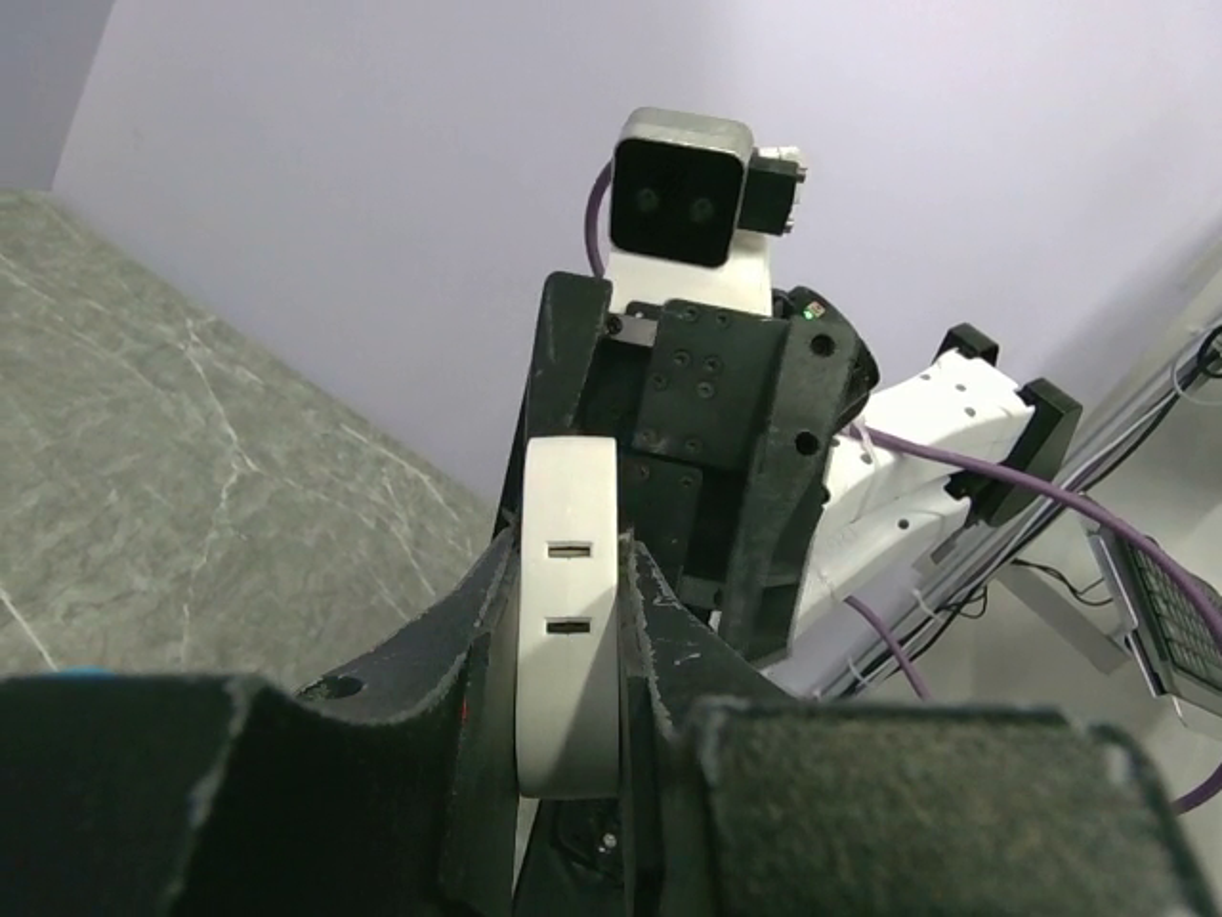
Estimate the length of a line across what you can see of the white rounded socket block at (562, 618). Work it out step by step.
Physical span ≈ 1.2 cm
Endpoints: (520, 618), (613, 618)
Apparent span = 613 − 520 = 93 px
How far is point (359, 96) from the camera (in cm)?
70.3
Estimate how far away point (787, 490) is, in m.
0.20
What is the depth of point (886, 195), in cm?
67.4
